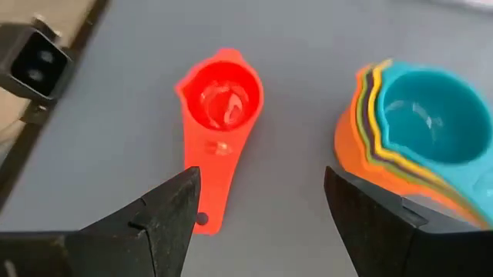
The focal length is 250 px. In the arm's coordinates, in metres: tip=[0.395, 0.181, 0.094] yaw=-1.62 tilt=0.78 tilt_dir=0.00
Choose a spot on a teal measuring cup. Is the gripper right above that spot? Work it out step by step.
Teal measuring cup: at (434, 115)
Where the gripper would land: (266, 212)
Error right in the picture ≈ 0.110 m
Error up in the picture ≈ 0.054 m
Picture right, in the arm's axes = (cos(yaw), sin(yaw)) = (cos(-1.62), sin(-1.62)) = (-0.049, -0.999)
Picture up, in the arm's axes = (-sin(yaw), cos(yaw)) = (0.999, -0.049)
Move = error right · picture right + error up · picture up = 0.110 · (-0.049, -0.999) + 0.054 · (0.999, -0.049) = (0.049, -0.113) m
Target = tip + move = (0.395, 0.181) + (0.049, -0.113) = (0.444, 0.068) m
Distance to move = √(0.049² + (-0.113)²) = 0.123 m
Lined up (within 0.02 m)? 0.123 ≥ 0.02, so no
